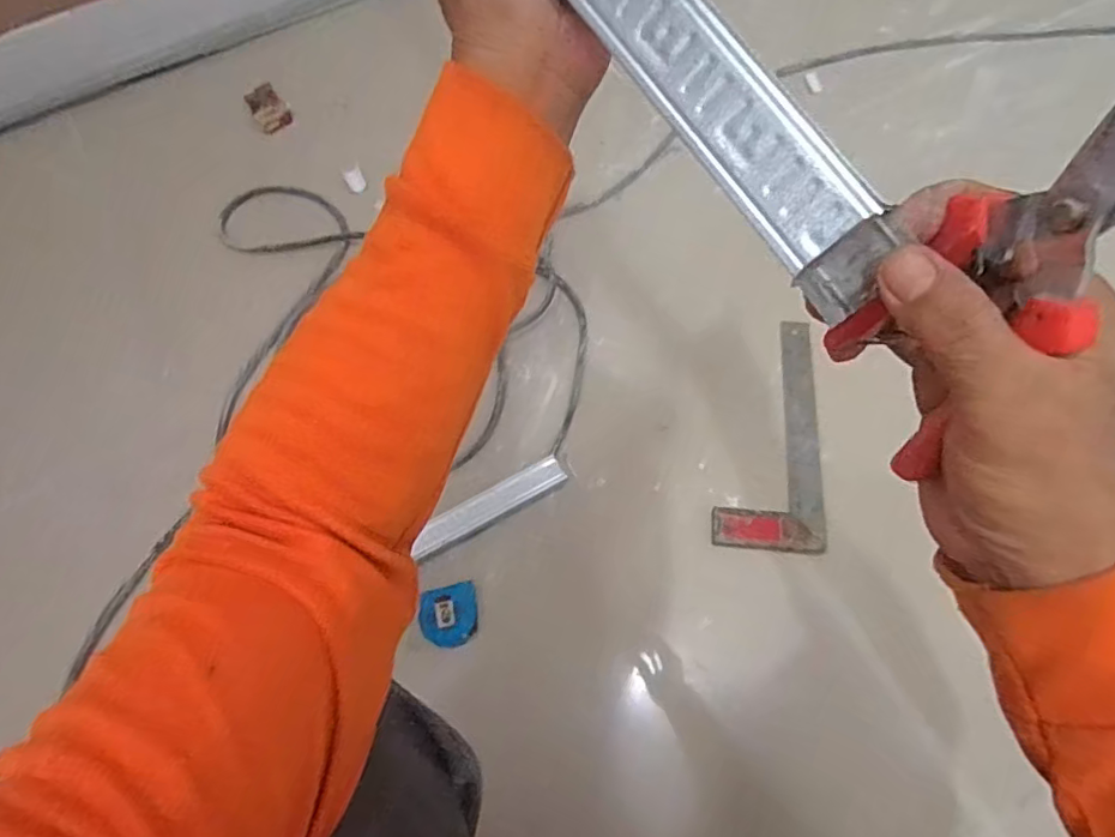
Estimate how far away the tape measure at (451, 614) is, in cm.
69.0
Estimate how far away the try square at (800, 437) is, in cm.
79.9
